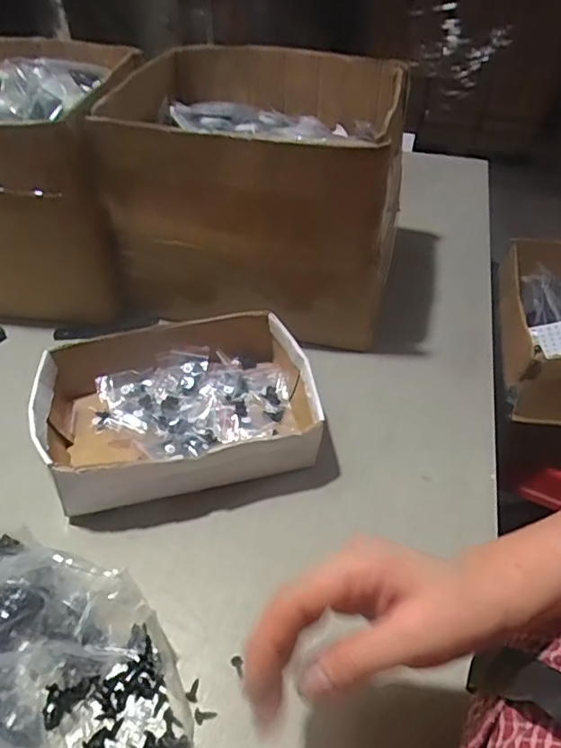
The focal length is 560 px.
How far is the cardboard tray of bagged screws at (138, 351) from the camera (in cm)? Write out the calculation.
Edges: (31, 440), (314, 378)
True size ≈ 28.8 cm
Apparent size = √((314 - 31)² + (440 - 378)²) = 290 px
Depth = focal length · true size / apparent size = 560 · 28.8 / 290 = 55.6 cm
